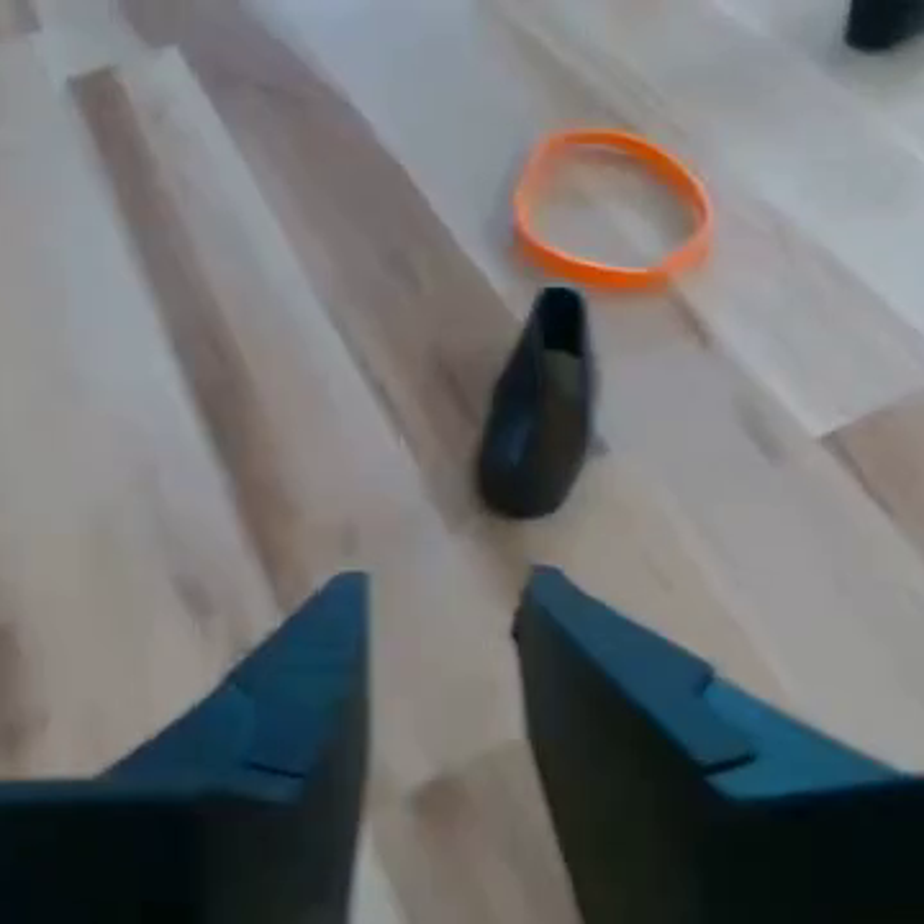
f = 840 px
Input: To get my fingers lined up with the black shoe located at (x=540, y=424), which way and how far do I move sideways? [cm] Tell me briefly.
Output: Should be 2.6 centimeters to the right.
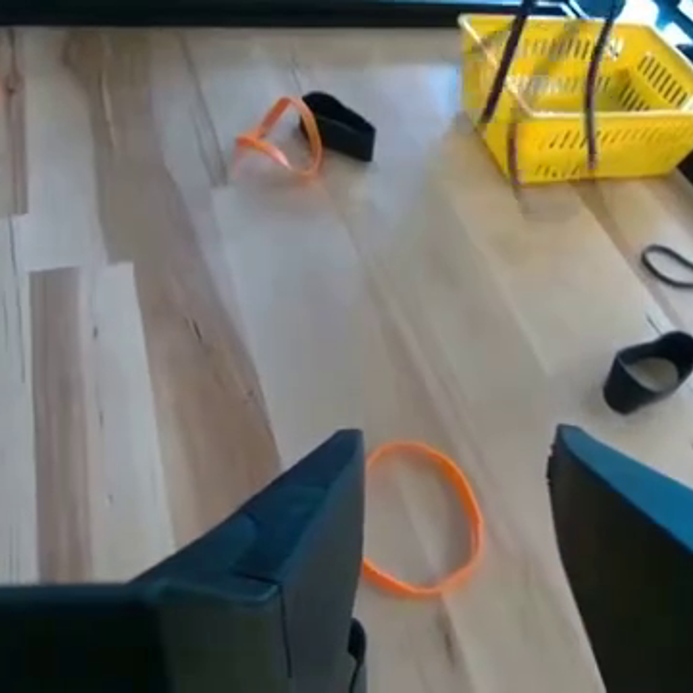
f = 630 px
Input: To get my fingers lined up with the yellow basket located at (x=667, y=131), which way and how far do I move sideways? [cm] Tell me briefly.
Output: Should be 14.9 centimeters to the right.
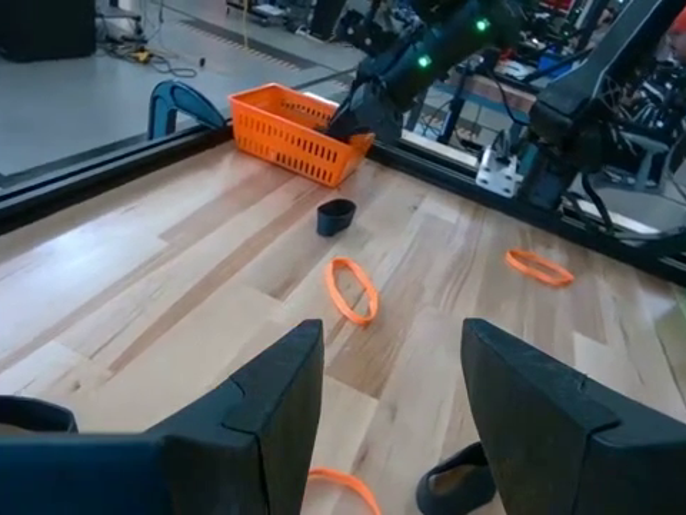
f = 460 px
Input: To get my fingers lined up with the black shoe located at (x=456, y=488), which way and how far do I move sideways? [cm] Tell me briefly.
Output: Should be 4.0 centimeters to the right.
